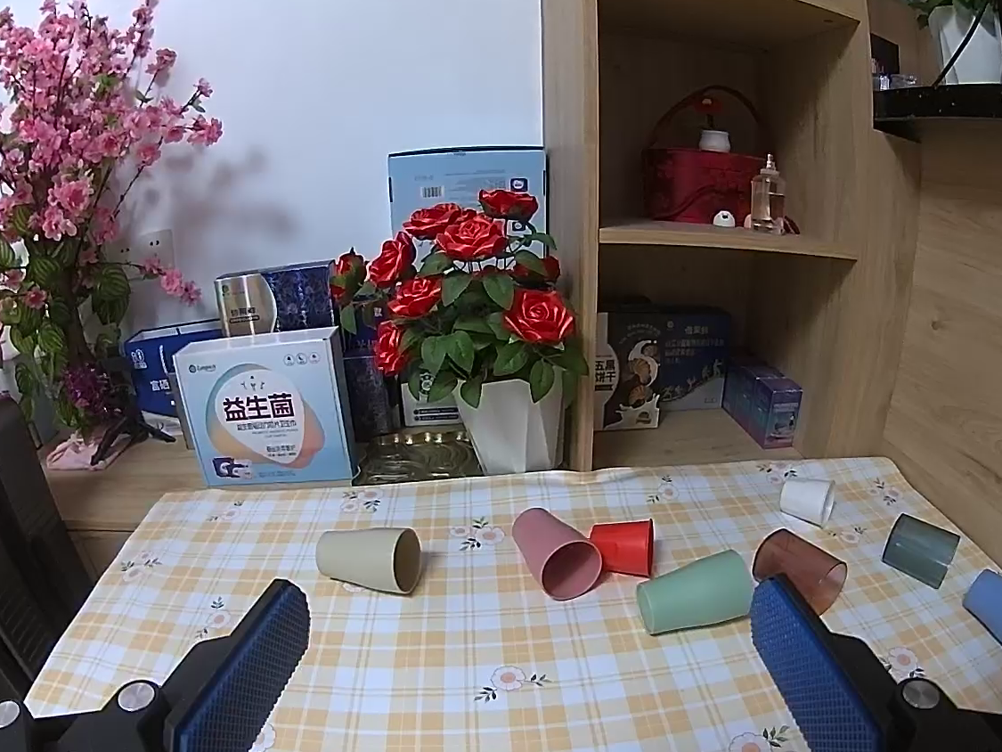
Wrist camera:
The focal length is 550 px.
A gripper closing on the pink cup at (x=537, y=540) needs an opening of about 65mm.
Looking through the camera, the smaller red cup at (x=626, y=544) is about 573mm away.
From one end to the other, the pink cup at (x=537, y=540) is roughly 111mm.
